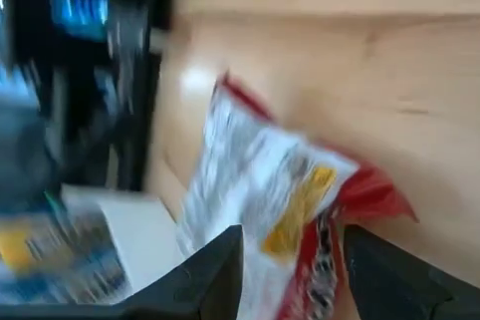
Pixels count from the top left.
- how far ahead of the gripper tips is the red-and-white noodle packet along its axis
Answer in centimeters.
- 1.7 cm
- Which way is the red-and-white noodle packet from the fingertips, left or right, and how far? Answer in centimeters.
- 0.7 cm to the left
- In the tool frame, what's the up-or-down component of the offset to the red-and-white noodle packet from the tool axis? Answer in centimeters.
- 1.2 cm up
